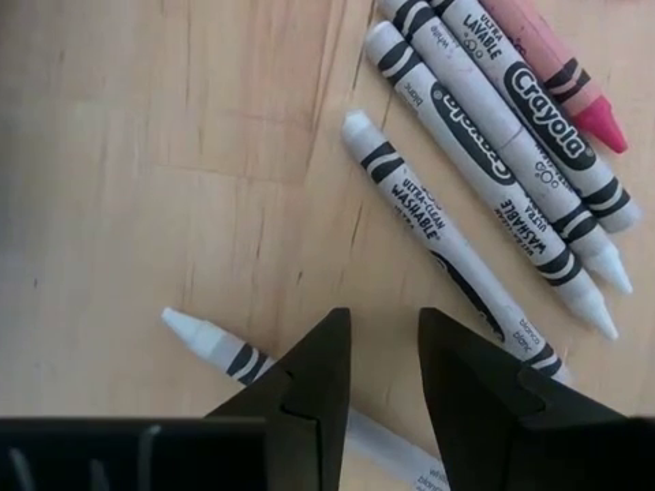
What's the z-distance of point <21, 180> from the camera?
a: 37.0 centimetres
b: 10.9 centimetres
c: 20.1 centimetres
b
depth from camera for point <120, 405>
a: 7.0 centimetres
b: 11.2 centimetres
b
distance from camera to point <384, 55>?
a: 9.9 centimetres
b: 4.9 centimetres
a
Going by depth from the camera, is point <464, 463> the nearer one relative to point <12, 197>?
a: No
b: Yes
b
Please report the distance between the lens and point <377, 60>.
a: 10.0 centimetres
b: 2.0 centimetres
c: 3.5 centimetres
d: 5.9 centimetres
a
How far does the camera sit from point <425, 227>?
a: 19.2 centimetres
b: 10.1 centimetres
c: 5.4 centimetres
b
